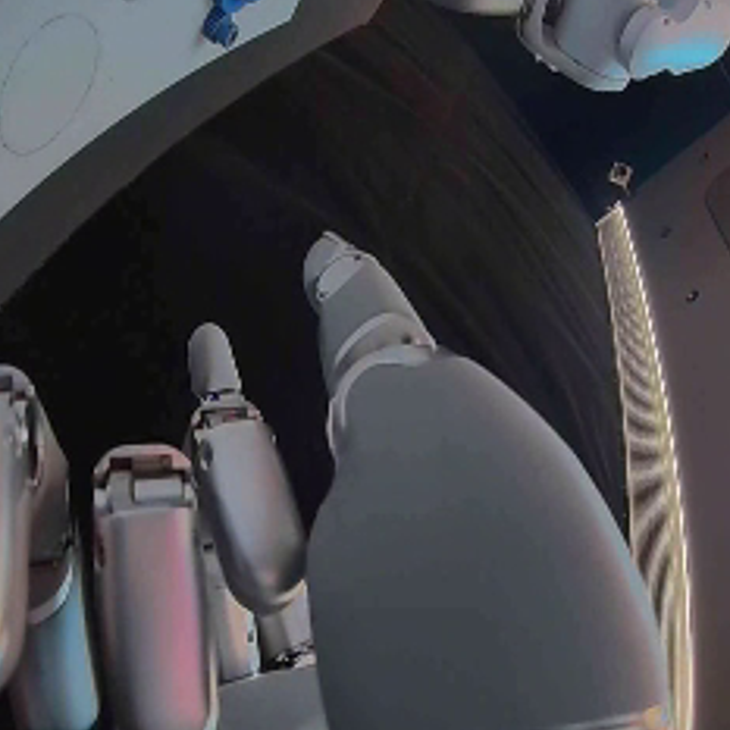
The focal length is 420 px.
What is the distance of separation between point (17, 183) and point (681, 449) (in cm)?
242.8

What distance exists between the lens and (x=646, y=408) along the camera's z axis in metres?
2.036

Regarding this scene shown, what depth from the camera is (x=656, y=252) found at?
241.5cm

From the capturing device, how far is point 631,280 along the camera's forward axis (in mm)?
2520

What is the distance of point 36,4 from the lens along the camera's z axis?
117mm

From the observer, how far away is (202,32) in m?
0.259

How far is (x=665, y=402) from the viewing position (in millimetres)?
1958

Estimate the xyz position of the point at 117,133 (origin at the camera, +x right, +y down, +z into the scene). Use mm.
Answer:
(-183, -145, 269)

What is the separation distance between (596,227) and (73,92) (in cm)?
354.5

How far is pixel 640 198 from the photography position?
2712mm

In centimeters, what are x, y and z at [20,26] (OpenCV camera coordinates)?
(-13.5, -11.5, 11.6)

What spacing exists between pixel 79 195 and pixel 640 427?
2.477m

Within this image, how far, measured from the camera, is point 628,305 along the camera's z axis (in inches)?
96.78

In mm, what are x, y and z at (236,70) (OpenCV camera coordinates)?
(-130, -253, 398)

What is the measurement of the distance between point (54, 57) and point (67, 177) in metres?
0.114

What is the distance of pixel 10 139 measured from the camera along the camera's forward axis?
0.148m

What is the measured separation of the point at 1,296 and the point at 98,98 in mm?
131
